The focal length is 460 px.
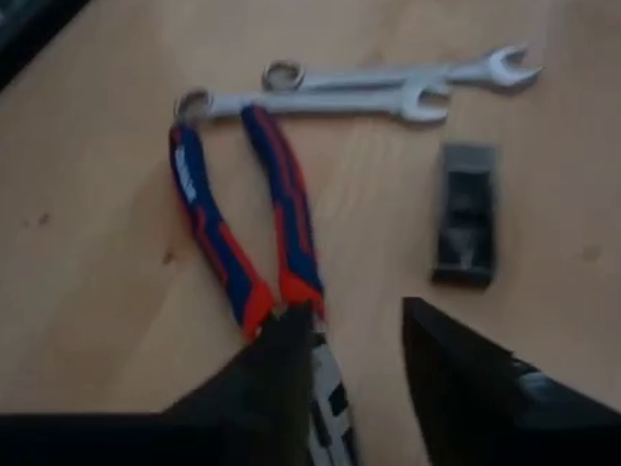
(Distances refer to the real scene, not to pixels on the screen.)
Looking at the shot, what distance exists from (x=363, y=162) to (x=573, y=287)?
0.104 metres

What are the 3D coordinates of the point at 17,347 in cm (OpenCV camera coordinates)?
(-12.2, 4.8, 18.9)

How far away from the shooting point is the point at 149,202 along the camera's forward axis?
0.221m

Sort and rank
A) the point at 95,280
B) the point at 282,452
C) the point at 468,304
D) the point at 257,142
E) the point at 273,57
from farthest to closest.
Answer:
the point at 273,57, the point at 257,142, the point at 95,280, the point at 468,304, the point at 282,452

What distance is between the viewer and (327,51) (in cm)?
26.5

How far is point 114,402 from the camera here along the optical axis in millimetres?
173

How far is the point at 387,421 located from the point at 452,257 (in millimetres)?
65

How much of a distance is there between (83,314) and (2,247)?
0.202 feet

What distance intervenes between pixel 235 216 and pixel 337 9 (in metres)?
0.158

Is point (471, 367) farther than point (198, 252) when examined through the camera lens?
No

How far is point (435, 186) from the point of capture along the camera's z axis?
0.685 ft

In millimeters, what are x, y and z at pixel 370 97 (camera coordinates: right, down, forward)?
(31, -70, 239)

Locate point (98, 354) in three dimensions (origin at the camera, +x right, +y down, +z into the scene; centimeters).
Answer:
(-8.5, 4.9, 18.4)

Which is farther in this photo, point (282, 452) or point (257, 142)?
point (257, 142)

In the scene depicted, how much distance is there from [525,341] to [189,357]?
128mm

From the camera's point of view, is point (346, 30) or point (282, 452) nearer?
point (282, 452)

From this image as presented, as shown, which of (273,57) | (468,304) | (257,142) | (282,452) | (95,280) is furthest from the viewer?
(273,57)

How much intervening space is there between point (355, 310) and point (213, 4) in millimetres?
231

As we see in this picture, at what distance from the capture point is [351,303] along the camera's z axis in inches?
7.23

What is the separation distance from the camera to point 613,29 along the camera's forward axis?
0.250 meters

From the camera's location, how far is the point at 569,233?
189 mm

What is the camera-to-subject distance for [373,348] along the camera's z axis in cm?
17.4

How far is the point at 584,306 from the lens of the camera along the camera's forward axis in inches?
6.80
